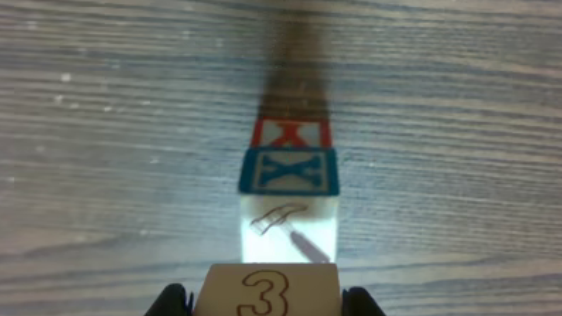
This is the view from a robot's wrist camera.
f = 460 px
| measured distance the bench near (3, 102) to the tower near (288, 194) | 13.5 centimeters. |
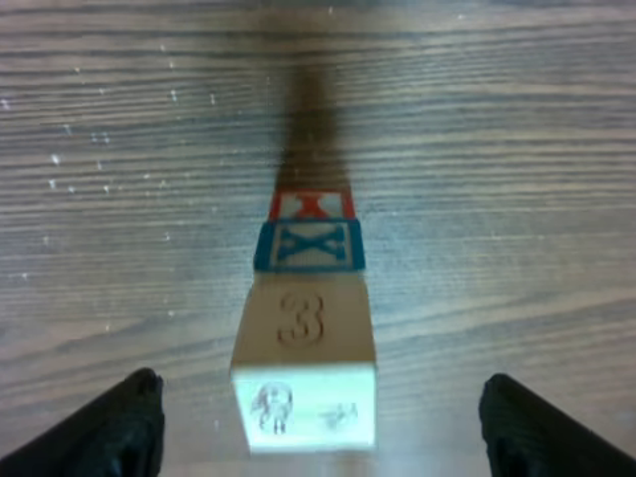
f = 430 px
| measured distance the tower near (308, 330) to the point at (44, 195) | 13.1 centimeters. |
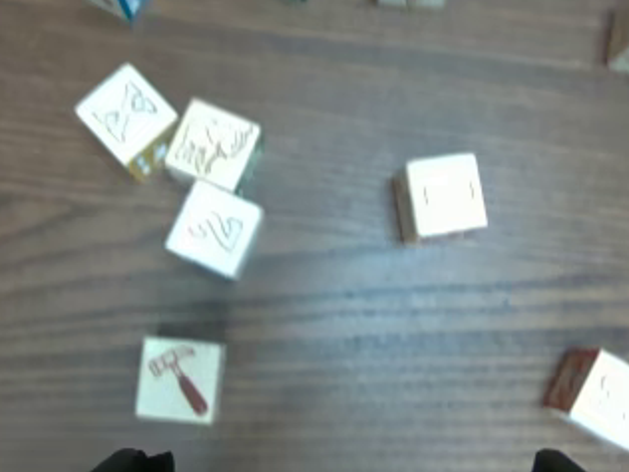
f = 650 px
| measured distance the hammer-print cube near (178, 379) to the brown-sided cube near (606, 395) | 16.9 centimeters. |
